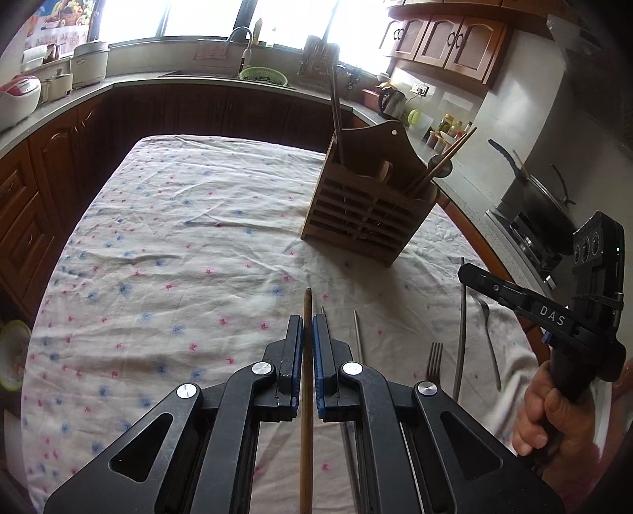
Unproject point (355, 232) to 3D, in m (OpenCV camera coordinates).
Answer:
(0.066, -0.035, 0.315)

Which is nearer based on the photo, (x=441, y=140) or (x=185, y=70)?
(x=441, y=140)

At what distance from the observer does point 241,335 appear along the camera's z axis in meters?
0.21

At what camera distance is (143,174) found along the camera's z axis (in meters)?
0.33

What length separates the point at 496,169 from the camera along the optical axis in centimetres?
71.0

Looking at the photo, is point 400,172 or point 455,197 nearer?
point 400,172

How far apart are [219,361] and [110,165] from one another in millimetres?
1613

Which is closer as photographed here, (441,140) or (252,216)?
(252,216)

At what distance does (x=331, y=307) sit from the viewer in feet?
0.87

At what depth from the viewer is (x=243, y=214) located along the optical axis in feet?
1.08

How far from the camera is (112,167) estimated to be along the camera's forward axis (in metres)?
1.11

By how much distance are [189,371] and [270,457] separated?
97 mm

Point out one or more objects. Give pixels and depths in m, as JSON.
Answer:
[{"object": "green basket", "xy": [263, 75], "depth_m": 1.223}, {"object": "fork", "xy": [433, 362], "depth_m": 0.245}, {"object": "cloth-covered table", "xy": [178, 245], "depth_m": 0.259}, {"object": "metal chopstick", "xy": [358, 338], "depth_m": 0.245}, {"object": "spoon", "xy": [491, 340], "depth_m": 0.300}, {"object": "slatted wooden utensil holder", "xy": [366, 210], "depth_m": 0.291}]

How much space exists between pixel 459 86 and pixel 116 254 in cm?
171.1

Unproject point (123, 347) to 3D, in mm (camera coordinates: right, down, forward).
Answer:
(-160, 78, 162)

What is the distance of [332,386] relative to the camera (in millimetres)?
71

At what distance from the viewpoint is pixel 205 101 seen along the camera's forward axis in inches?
40.36

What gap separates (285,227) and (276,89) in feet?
3.72
